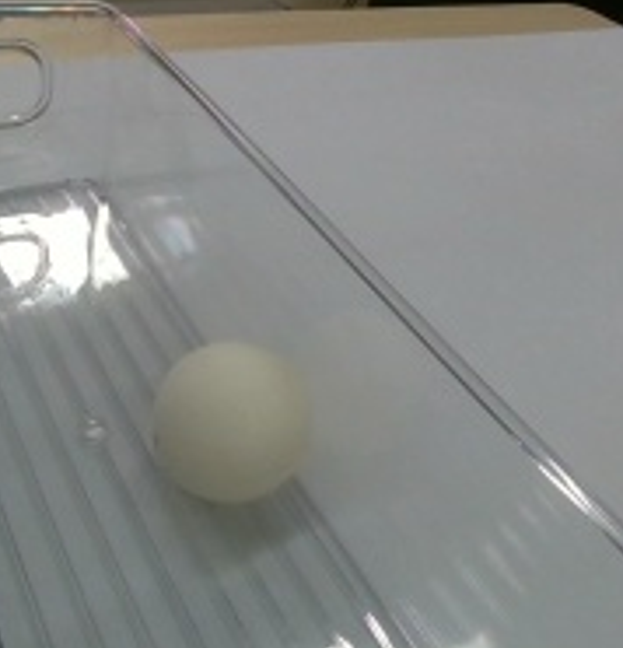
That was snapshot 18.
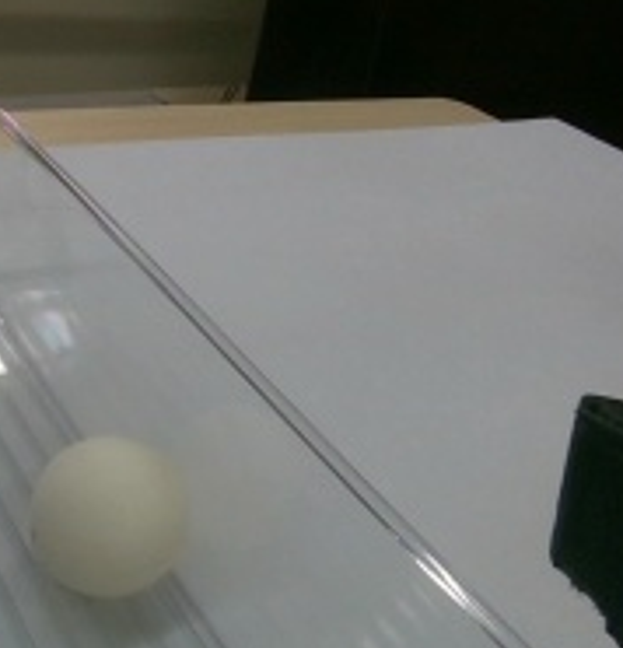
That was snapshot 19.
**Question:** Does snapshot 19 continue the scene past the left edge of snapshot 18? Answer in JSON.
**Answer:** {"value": "no"}

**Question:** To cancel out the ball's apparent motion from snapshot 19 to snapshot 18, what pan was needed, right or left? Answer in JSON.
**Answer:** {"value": "right"}

